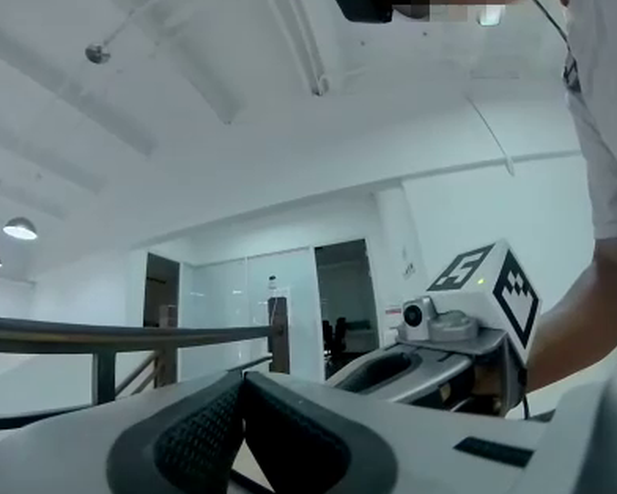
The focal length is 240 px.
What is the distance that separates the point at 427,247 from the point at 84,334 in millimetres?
2503

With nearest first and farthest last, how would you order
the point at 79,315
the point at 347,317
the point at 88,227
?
the point at 79,315 < the point at 88,227 < the point at 347,317

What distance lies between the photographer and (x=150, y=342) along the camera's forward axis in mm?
632

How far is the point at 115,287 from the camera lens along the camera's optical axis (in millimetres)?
3025

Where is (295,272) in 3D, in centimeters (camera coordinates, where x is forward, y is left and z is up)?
(472.0, 25.4, -51.2)

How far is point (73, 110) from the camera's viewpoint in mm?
2143

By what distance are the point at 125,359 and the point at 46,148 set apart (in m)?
3.91

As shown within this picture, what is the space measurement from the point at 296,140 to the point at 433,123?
1592 mm

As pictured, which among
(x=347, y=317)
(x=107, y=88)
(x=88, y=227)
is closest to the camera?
(x=107, y=88)

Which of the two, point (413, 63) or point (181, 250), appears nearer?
point (413, 63)

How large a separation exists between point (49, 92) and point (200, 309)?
16.109 feet

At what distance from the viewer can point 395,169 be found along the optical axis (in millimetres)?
2471

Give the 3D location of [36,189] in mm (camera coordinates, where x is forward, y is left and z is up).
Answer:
(2875, 5465, 1352)

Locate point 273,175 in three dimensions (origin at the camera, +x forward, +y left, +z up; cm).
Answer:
(277.8, 39.8, 85.8)

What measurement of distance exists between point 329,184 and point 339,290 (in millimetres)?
3458

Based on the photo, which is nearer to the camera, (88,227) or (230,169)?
(230,169)

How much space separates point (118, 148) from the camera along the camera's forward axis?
3096mm

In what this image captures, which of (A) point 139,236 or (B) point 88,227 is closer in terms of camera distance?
(A) point 139,236

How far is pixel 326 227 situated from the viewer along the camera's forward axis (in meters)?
4.75

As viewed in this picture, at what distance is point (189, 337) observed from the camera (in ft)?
2.77

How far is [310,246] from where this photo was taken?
470.8cm

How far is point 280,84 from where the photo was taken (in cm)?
286.8

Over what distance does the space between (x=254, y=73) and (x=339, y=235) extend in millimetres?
3093
